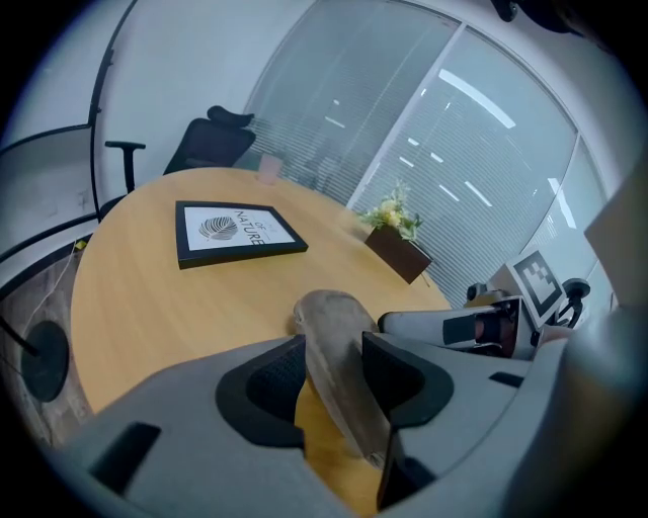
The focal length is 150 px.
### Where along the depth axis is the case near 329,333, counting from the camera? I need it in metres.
0.110 m from the camera.

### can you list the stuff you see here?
there's a round wooden table, a framed print, flowers in a dark brown planter, a pinkish cup, a black office chair, a soft grey-brown object and some gripper parts.

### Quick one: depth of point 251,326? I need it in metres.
I'd say 0.134 m.

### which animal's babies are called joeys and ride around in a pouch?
kangaroos, and other marsupials too

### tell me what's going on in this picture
a gripper has its jaws around a soft-looking grey-brown object over a wooden table, in an office-like room with glass panels and blinds.

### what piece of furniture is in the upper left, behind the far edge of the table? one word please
chair

